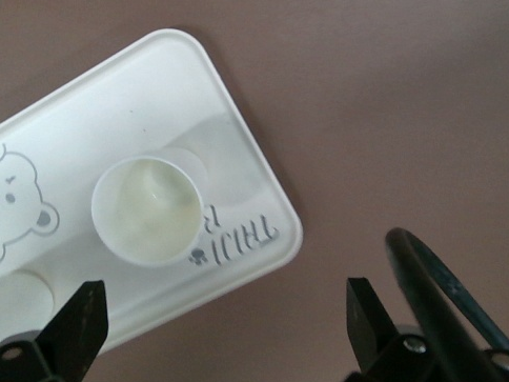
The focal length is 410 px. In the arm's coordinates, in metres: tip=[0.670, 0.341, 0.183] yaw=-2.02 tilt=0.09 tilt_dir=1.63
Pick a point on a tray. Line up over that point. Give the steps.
Tray: pixel (1, 207)
Going straight down, the gripper lands at: (255, 171)
Gap right in the picture ≈ -0.231 m
Gap up in the picture ≈ -0.035 m
Picture right, in the arm's axes = (cos(yaw), sin(yaw)) = (cos(-2.02), sin(-2.02)) = (-0.434, -0.901)
Picture up, in the arm's axes = (-sin(yaw), cos(yaw)) = (0.901, -0.434)
Move = gap right × picture right + gap up × picture up = -0.231 × (-0.434, -0.901) + (-0.035) × (0.901, -0.434) = (0.069, 0.223) m
Target = tip + move = (0.670, 0.341) + (0.069, 0.223) = (0.739, 0.564) m
Distance to move = √(0.069² + 0.223²) = 0.233 m
Lined up already (within 0.02 m)? 0.233 ≥ 0.02, so no
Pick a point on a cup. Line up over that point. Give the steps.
Cup: pixel (148, 197)
Going straight down, the gripper lands at: (255, 171)
Gap right in the picture ≈ -0.092 m
Gap up in the picture ≈ -0.022 m
Picture right, in the arm's axes = (cos(yaw), sin(yaw)) = (cos(-2.02), sin(-2.02)) = (-0.434, -0.901)
Picture up, in the arm's axes = (-sin(yaw), cos(yaw)) = (0.901, -0.434)
Move = gap right × picture right + gap up × picture up = -0.092 × (-0.434, -0.901) + (-0.022) × (0.901, -0.434) = (0.020, 0.092) m
Target = tip + move = (0.670, 0.341) + (0.020, 0.092) = (0.690, 0.433) m
Distance to move = √(0.020² + 0.092²) = 0.094 m
Lined up already (within 0.02 m)? 0.094 ≥ 0.02, so no
